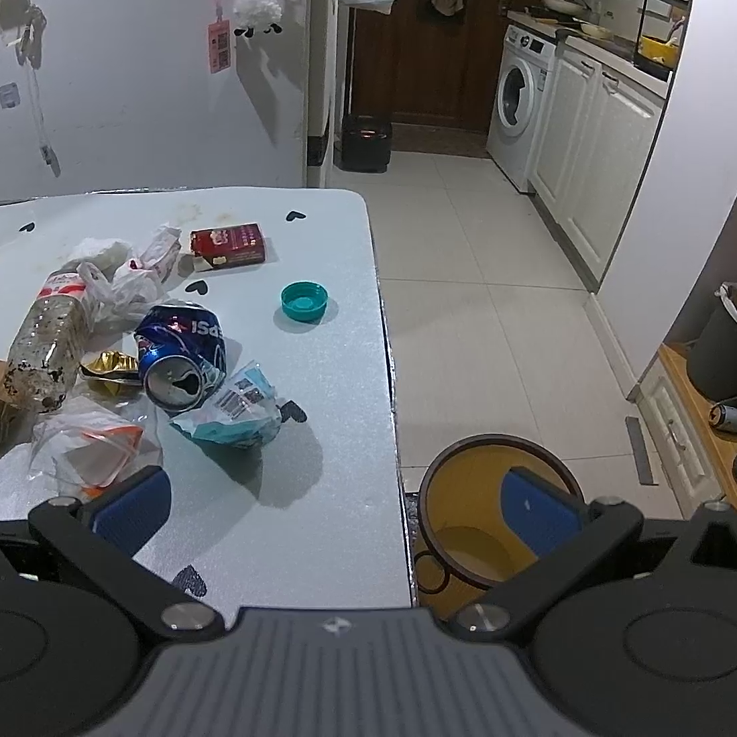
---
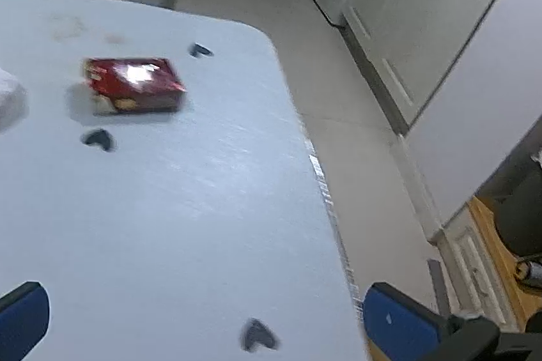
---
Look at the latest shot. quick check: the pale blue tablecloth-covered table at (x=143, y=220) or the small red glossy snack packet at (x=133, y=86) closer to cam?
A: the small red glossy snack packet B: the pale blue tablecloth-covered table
B
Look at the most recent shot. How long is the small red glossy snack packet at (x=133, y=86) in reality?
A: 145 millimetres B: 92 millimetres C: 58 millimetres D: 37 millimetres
B
